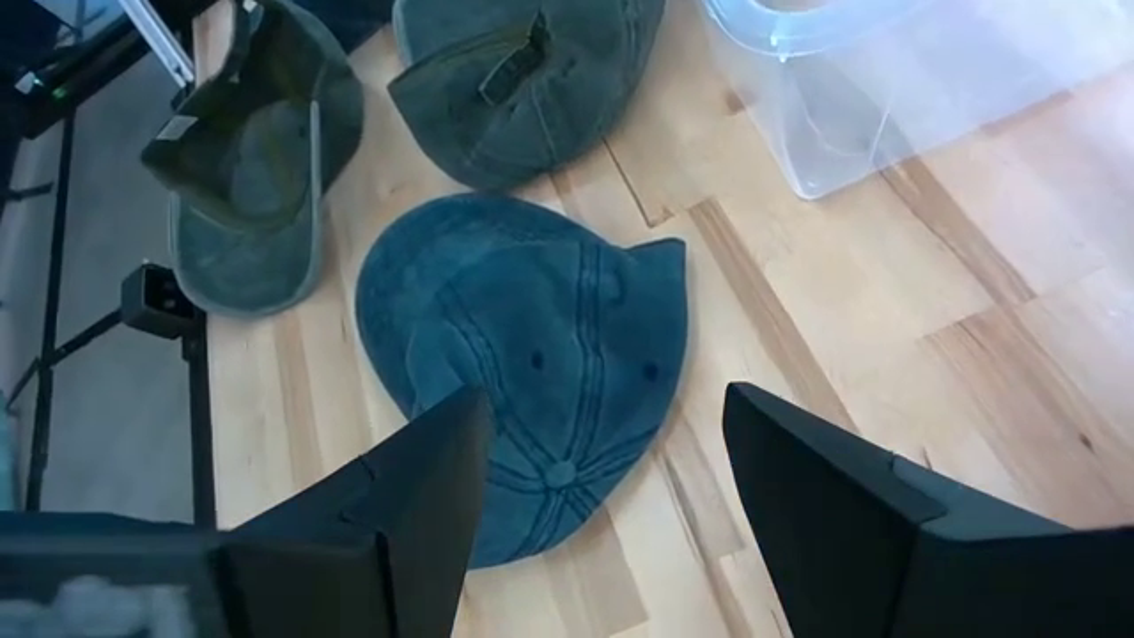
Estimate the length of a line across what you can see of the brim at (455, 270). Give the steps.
Physical size ≈ 14.4 cm
Endpoints: (367, 350), (531, 204)
Size in pixels = √((531 − 367)² + (350 − 204)²) = 220 px
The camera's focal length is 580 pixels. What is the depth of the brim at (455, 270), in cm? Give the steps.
Distance from the camera = focal length × physical size ÷ size in pixels = 580 × 14.4 ÷ 220 = 38.0 cm
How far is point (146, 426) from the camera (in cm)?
165.0
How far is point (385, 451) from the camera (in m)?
0.076
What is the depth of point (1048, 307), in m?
0.264
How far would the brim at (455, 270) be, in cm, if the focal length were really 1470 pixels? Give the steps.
Distance from the camera = focal length × physical size ÷ size in pixels = 1470 × 14.4 ÷ 220 = 96.2 cm
